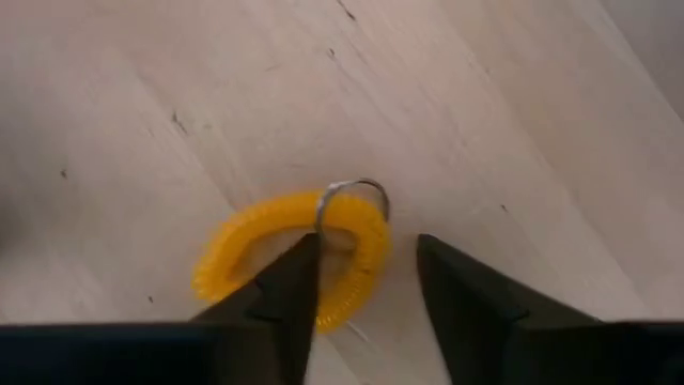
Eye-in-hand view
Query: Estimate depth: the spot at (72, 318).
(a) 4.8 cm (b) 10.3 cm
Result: (b)
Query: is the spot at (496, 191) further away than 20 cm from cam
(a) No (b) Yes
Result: (a)
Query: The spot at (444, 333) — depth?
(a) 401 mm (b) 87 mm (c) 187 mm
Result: (b)
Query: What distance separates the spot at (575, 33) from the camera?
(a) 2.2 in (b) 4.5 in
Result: (b)
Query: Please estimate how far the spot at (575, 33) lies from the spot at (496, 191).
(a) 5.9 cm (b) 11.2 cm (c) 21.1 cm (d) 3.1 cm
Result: (a)
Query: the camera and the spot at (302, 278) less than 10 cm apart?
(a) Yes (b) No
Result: (a)
